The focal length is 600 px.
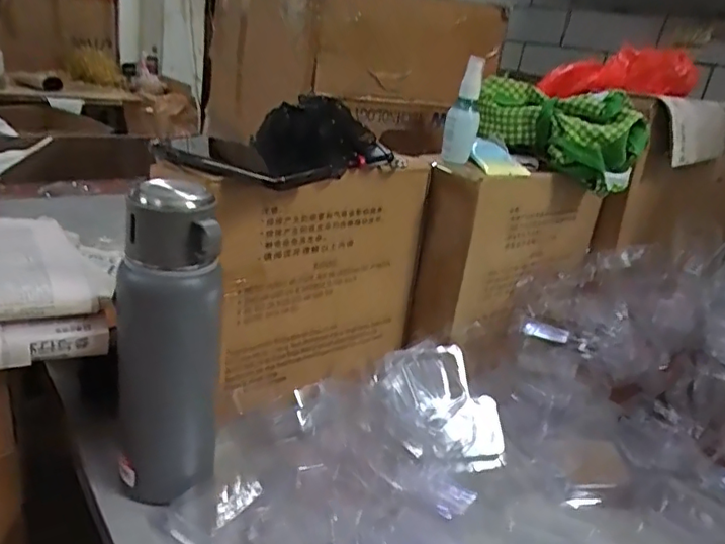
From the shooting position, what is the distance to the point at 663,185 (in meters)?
0.817

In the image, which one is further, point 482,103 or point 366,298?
point 482,103

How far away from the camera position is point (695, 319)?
2.428 ft

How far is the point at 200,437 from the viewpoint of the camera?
0.531 meters

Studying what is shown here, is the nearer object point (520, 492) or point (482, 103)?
point (520, 492)

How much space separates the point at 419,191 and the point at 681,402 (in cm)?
40.5

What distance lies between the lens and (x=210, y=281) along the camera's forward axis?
0.482 metres

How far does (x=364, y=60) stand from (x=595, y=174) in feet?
1.187

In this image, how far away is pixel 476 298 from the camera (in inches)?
28.87

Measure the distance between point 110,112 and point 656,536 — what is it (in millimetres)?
2457

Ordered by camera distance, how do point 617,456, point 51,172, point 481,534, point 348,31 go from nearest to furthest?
point 481,534 → point 617,456 → point 348,31 → point 51,172

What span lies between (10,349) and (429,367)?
0.413m

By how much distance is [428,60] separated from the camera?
2.987ft

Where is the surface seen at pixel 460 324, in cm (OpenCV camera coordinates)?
(12.0, 6.4, 73.0)

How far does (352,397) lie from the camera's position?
24.62 inches

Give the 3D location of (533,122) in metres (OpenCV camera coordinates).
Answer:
(0.219, -0.191, 0.764)

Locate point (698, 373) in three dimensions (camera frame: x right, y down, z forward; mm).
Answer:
(413, 125, 734)

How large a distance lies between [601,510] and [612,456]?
0.234 feet

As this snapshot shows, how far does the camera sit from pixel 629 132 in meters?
0.714

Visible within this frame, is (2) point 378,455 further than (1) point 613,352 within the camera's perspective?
No

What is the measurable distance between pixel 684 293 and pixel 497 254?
248 millimetres

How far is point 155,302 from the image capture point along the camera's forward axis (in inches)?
19.19

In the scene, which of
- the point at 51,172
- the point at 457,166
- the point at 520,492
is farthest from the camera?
the point at 51,172
